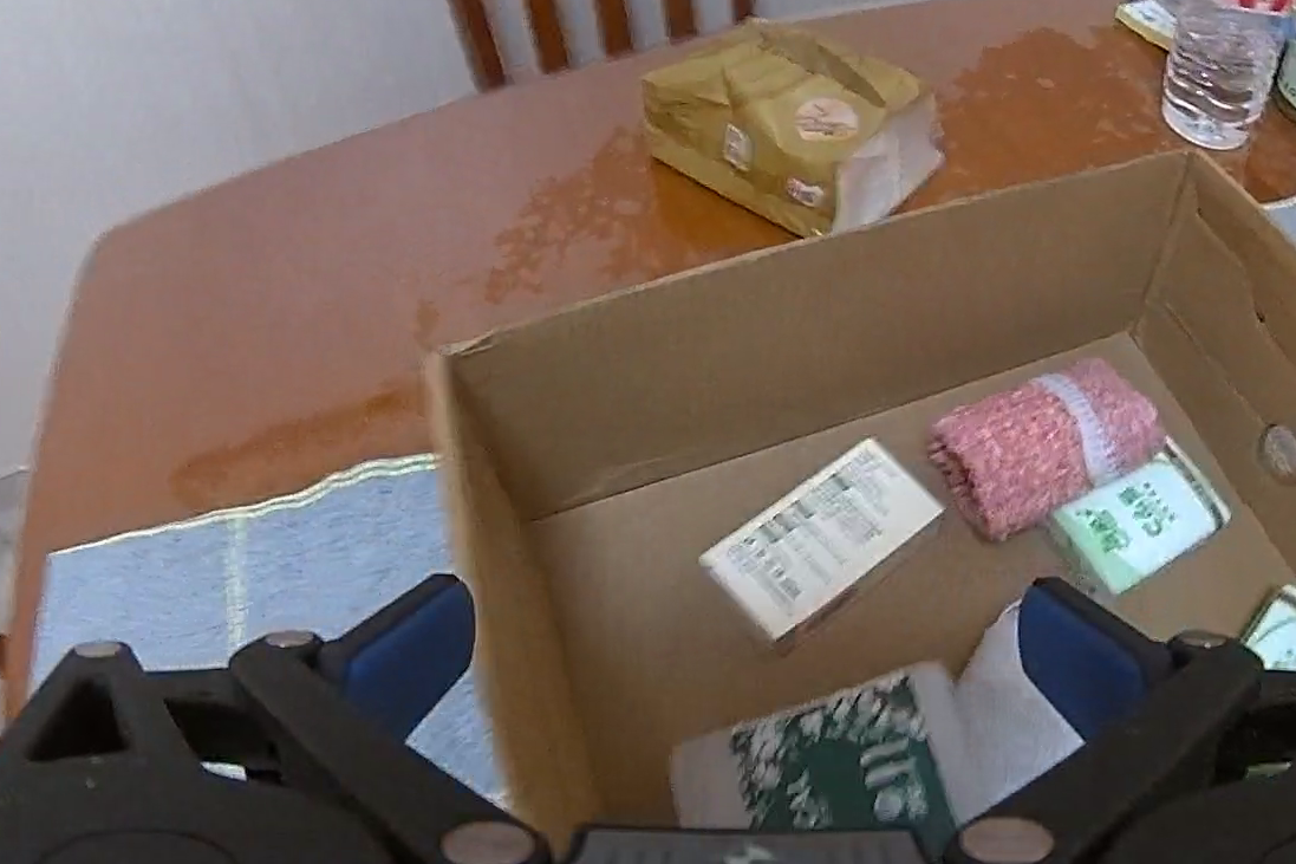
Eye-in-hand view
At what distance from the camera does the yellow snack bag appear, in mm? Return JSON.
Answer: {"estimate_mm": 373}
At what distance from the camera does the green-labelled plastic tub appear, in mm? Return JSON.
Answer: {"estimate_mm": 215}
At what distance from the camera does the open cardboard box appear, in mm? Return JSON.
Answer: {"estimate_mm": 274}
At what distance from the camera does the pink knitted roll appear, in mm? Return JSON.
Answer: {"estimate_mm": 279}
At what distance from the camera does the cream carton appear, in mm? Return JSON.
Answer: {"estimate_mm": 281}
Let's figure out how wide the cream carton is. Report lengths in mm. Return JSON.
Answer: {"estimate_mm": 38}
